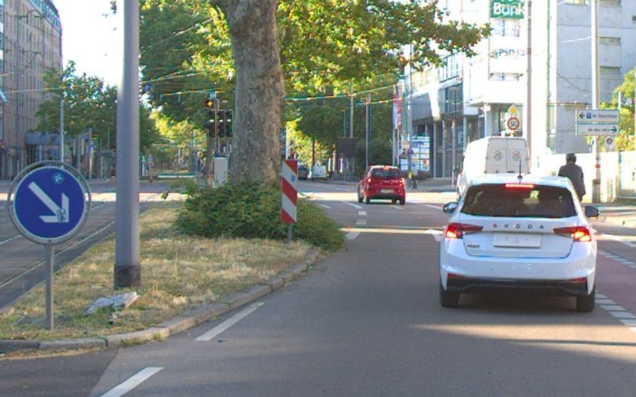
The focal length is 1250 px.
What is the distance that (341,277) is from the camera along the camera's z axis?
17.2 metres

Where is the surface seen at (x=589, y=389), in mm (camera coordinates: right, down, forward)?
(1875, 1266, 8561)

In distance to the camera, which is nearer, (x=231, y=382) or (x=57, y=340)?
(x=231, y=382)

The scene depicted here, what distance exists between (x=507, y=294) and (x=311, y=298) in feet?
8.57

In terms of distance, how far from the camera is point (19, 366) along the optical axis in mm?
9932

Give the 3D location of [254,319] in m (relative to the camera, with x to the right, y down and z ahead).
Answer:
(-0.61, 1.12, 12.44)

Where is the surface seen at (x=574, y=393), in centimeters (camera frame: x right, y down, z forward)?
(172, 126, 834)

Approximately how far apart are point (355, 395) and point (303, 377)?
666mm

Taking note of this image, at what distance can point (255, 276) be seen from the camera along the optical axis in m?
15.7

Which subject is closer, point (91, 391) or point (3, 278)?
point (91, 391)

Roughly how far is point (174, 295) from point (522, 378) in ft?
17.8

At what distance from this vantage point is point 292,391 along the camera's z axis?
8.62 m

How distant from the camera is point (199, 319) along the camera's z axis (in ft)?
39.1

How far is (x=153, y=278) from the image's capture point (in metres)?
15.3

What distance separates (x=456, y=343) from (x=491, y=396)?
2491 mm

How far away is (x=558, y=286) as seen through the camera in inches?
502

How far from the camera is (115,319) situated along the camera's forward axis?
1130 cm

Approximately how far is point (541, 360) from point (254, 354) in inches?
90.2

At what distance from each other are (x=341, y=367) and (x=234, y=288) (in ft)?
15.9

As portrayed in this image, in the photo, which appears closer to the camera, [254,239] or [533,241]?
[533,241]

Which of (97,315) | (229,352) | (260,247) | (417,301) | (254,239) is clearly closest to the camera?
(229,352)

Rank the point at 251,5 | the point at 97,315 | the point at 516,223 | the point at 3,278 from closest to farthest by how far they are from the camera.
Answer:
the point at 97,315, the point at 516,223, the point at 3,278, the point at 251,5

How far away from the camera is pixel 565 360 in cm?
976
